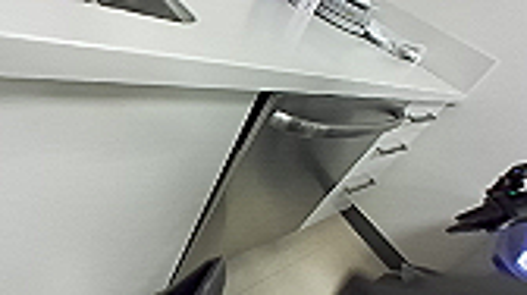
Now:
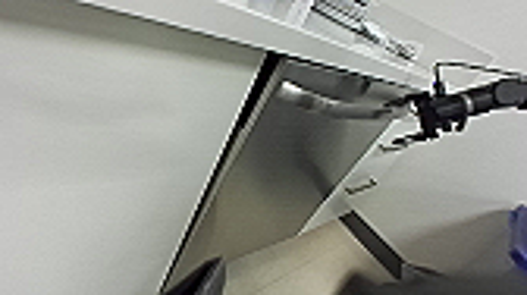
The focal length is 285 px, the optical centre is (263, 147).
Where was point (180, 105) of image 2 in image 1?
[182, 136]
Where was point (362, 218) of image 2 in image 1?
[362, 212]
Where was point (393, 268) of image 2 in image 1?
[390, 262]
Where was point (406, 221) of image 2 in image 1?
[404, 217]
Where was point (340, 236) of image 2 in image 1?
[340, 230]
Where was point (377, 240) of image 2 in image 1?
[375, 234]
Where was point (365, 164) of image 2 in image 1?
[364, 164]
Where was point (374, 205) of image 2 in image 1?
[374, 201]
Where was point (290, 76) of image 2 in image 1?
[281, 105]
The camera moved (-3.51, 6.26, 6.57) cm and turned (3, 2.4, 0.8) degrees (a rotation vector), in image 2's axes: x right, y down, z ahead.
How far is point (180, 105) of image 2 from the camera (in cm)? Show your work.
Same point in image 1: (182, 136)
Lens distortion: small
Without the rotation = (182, 136) rotated by (-3, -2.4, -0.8) degrees = (169, 152)
Shift in y = 152 - 105 = 47 px
Pixels from centre = 152 - 147 = 5 px
Depth = (focal length * move down - pixels from centre * move ahead) / shift = (285 * 6.26 - 5 * 6.57) / 47 = (1784.1 - 32.85) / 47 = 1751.25 / 47 = 37.3 cm
